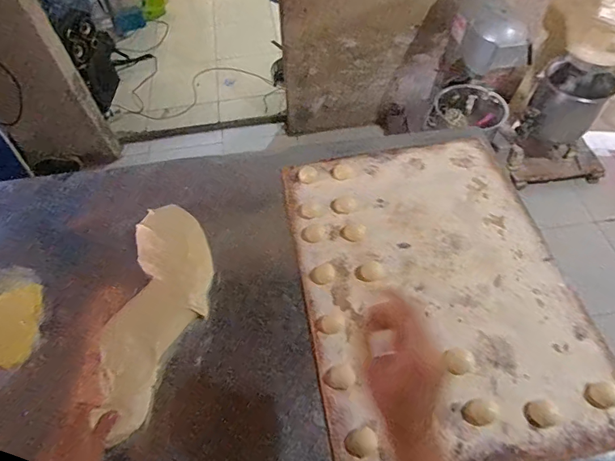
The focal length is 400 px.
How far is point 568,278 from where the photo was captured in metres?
1.787

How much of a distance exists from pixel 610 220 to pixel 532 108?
62.6 centimetres

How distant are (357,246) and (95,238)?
19.39 inches

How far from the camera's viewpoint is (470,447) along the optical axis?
1.768 ft

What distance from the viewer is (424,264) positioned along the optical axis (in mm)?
695

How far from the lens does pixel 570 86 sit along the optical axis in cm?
163.0

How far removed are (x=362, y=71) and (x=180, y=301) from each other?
5.280ft

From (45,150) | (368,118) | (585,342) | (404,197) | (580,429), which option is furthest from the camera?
(368,118)

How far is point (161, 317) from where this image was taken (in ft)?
2.102

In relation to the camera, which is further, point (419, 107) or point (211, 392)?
point (419, 107)

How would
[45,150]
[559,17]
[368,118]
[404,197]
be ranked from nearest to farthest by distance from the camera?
[404,197] → [559,17] → [45,150] → [368,118]

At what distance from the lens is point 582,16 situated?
1.468 m

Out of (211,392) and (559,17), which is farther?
(559,17)

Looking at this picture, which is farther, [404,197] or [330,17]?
[330,17]

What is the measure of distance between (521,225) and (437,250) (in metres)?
0.159

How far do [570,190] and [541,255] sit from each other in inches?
62.74

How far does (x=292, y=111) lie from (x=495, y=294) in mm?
1571

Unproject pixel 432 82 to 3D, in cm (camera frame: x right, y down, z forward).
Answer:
(57.6, -69.0, 191.0)

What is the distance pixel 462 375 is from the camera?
57.9 cm

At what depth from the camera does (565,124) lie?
5.745 feet

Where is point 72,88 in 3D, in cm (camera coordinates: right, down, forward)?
(-111.0, -67.1, 183.2)

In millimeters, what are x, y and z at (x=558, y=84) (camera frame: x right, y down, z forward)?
(995, -585, 1670)

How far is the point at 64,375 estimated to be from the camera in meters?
0.591
